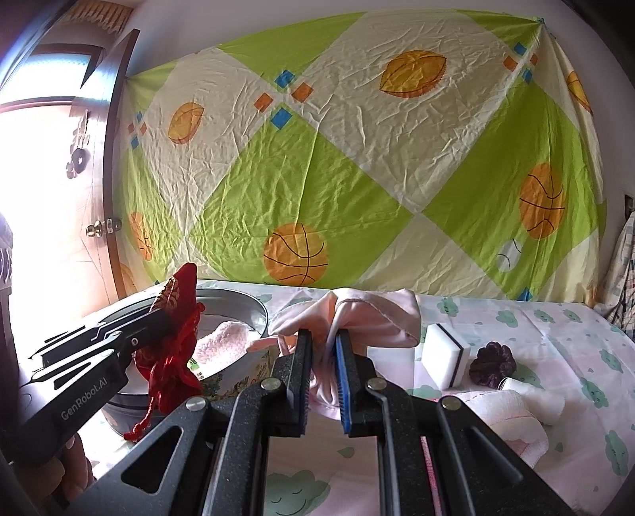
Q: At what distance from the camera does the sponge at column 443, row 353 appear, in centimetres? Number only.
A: 21.8
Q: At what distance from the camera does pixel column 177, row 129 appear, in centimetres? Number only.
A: 49.8
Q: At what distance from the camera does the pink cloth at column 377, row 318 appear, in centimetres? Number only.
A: 11.7
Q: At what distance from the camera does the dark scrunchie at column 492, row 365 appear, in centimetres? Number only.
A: 20.7
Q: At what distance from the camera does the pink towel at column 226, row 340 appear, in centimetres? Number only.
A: 23.2
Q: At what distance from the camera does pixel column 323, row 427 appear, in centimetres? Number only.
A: 19.0
